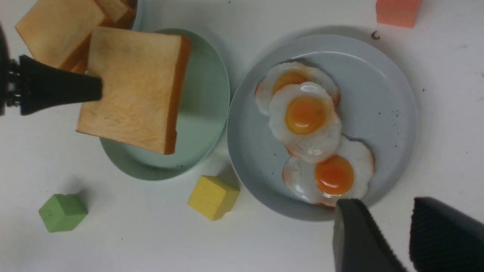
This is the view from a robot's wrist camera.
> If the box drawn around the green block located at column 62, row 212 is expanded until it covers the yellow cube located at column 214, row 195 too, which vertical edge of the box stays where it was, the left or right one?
Left.
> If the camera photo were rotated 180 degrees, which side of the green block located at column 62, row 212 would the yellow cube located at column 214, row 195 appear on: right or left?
Left.
